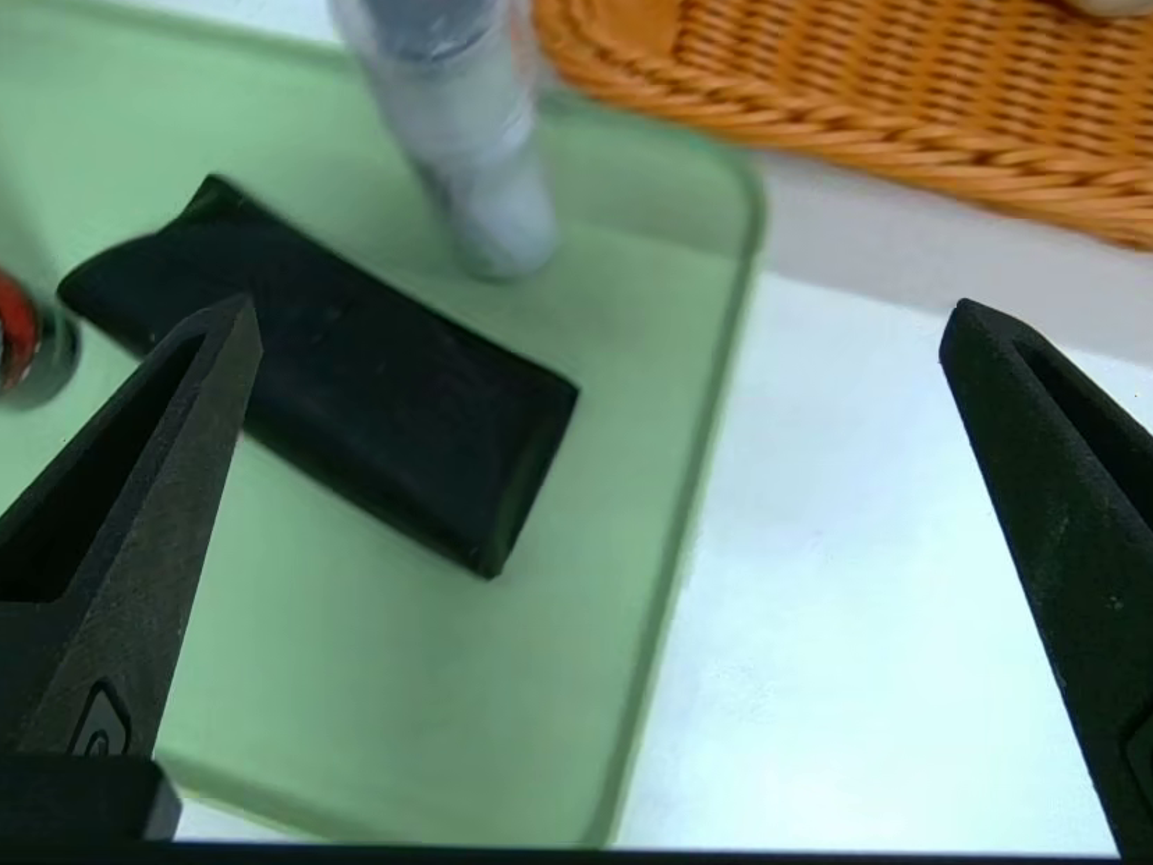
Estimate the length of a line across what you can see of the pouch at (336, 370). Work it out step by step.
Actual span ≈ 16.7 cm
Opposite edges: (118, 244), (539, 488)
Apparent span = √((539 − 118)² + (488 − 244)²) = 487 px
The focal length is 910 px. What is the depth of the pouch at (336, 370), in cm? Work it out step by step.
Distance = focal length × actual span ÷ apparent span = 910 × 16.7 ÷ 487 = 31.2 cm
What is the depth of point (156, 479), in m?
0.087
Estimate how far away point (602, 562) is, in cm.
30.7
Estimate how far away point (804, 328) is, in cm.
31.7
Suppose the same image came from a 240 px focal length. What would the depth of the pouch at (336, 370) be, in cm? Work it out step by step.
Distance = focal length × actual span ÷ apparent span = 240 × 16.7 ÷ 487 = 8.2 cm
